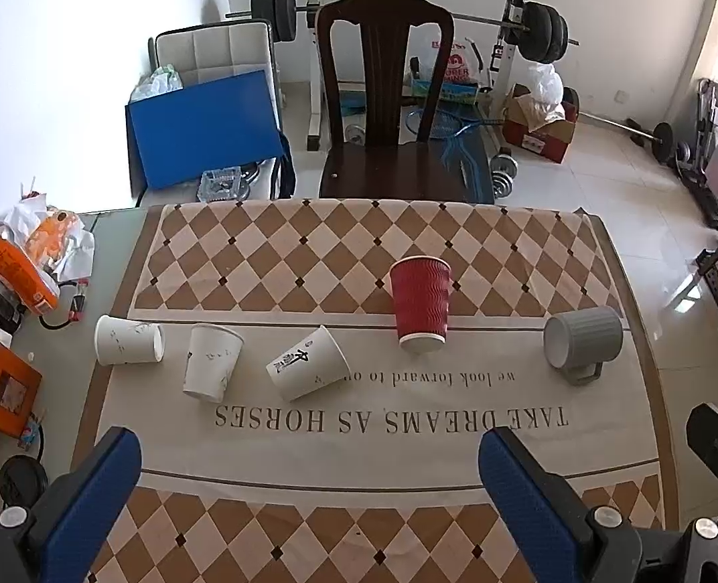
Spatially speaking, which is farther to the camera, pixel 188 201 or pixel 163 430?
pixel 188 201

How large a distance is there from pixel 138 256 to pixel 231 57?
0.881m

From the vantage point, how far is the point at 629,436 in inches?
19.85

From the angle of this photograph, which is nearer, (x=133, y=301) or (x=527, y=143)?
(x=133, y=301)

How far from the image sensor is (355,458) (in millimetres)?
485

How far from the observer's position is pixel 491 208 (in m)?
0.747

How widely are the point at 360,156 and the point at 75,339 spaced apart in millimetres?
1087

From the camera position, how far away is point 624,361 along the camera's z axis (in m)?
0.577

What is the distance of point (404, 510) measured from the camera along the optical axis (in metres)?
0.449

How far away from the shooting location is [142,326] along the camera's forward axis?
0.512m

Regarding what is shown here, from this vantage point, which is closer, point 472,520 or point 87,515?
point 87,515

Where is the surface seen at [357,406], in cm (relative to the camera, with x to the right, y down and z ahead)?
(0.1, 15.1, 52.5)

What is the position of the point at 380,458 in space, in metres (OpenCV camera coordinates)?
(0.030, 0.209, 0.486)

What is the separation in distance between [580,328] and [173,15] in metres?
1.676

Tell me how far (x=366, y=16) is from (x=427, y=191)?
0.596 metres

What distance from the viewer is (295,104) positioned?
234.7 cm

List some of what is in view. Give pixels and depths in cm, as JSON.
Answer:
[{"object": "checked cloth", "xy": [372, 552], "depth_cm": 41.7}, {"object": "dark wooden chair", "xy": [388, 90], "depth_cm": 123.9}, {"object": "grey mug", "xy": [583, 339], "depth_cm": 51.3}, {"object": "counter", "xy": [633, 391], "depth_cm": 54.6}, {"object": "white paper cup", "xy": [128, 341], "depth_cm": 49.5}, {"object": "red ribbed cup", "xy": [420, 306], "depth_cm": 53.7}]

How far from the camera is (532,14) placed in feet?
5.119
